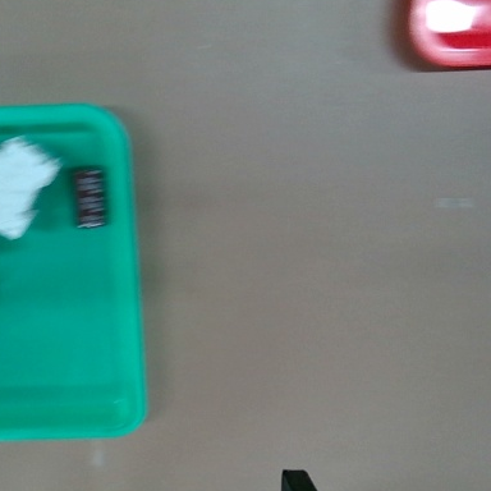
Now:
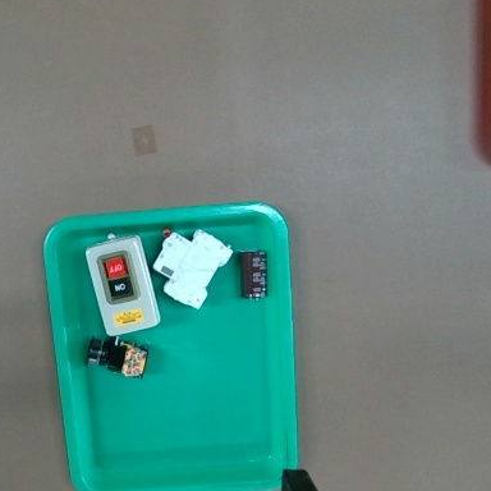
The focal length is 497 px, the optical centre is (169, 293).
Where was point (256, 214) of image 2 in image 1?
[91, 122]
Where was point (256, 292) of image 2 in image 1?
[88, 221]
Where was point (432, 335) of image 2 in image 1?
[309, 276]
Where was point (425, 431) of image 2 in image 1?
[293, 378]
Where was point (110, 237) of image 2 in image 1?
out of view
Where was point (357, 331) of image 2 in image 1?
[221, 268]
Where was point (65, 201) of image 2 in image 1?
out of view
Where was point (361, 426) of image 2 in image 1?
[222, 371]
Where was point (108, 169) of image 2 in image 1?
out of view
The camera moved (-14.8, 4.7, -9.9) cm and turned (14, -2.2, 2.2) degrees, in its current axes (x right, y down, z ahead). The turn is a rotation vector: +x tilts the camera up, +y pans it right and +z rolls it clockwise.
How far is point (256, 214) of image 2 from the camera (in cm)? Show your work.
Match in image 1: (91, 122)
Lens distortion: small
Corrected for the turn = (91, 122) rotated by (-14, 2.2, -2.2) degrees = (110, 253)
Shift in x = 110 - 256 = -146 px
Pixels from centre = 110 - 169 = -59 px
Depth = (focal length * move right - pixels from centre * move ahead) / shift = (497 * (-14.8) - (-59) * (-9.9)) / (-146) = (-7355.6 - 584.1) / (-146) = -7939.7 / (-146) = 54.4 cm
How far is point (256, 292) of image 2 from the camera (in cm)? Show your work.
Match in image 1: (88, 221)
Lens distortion: small
Corrected for the turn = (88, 221) rotated by (-14, 2.2, -2.2) degrees = (108, 346)
Shift in x = 108 - 256 = -148 px
Pixels from centre = 108 - 169 = -61 px
Depth = (focal length * move right - pixels from centre * move ahead) / shift = (497 * (-14.8) - (-61) * (-9.9)) / (-148) = (-7355.6 - 603.9) / (-148) = -7959.5 / (-148) = 53.8 cm
